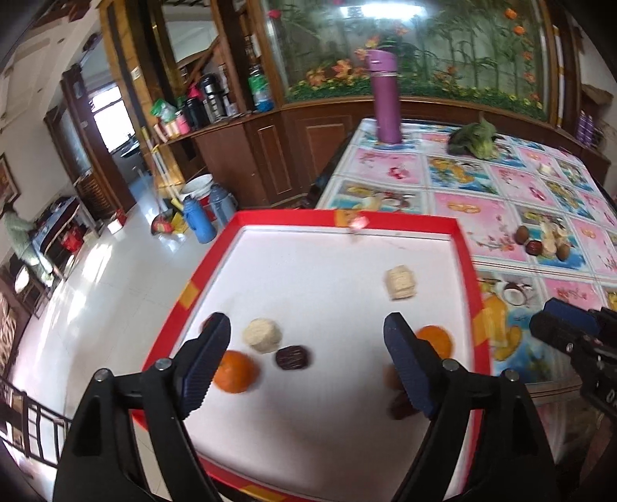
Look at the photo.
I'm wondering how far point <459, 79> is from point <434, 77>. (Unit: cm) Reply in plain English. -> Between point <434, 77> and point <459, 79>, the distance is 15.6cm.
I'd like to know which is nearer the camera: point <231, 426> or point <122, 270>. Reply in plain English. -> Comparing point <231, 426> and point <122, 270>, the smaller distance from the camera belongs to point <231, 426>.
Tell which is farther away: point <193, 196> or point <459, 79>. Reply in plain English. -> Of point <193, 196> and point <459, 79>, the camera is farther from point <193, 196>.
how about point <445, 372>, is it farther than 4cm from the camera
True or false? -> true
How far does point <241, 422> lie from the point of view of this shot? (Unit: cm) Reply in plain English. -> The depth of point <241, 422> is 13.8cm.
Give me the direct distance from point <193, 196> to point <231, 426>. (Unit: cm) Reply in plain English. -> Point <193, 196> and point <231, 426> sit about 168.4cm from each other.
